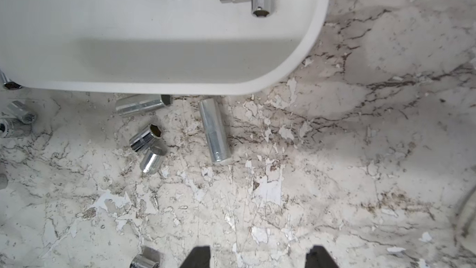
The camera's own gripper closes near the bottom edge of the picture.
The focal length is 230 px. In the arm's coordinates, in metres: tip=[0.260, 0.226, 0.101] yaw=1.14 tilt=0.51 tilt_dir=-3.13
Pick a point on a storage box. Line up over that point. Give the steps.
Storage box: pixel (25, 31)
Going straight down, the gripper lands at: (279, 195)
Offset right in the picture ≈ -0.202 m
Offset up in the picture ≈ 0.122 m
Picture right, in the arm's axes = (cos(yaw), sin(yaw)) = (cos(1.14), sin(1.14)) = (0.418, 0.909)
Picture up, in the arm's axes = (-sin(yaw), cos(yaw)) = (-0.909, 0.418)
Move = offset right * picture right + offset up * picture up = -0.202 * (0.418, 0.909) + 0.122 * (-0.909, 0.418) = (-0.195, -0.133) m
Goal = tip + move = (0.260, 0.226) + (-0.195, -0.133) = (0.065, 0.093) m
Distance to move = sqrt((-0.195)^2 + (-0.133)^2) = 0.236 m
Lined up before the move (within 0.02 m)? 0.236 >= 0.02, so no
